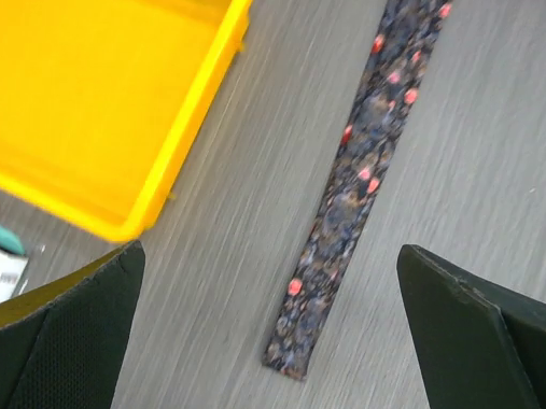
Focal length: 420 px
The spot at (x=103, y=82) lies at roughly 40.2cm from the camera.
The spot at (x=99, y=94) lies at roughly 40.1cm from the camera.
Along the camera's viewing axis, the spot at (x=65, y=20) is 41.7cm out.
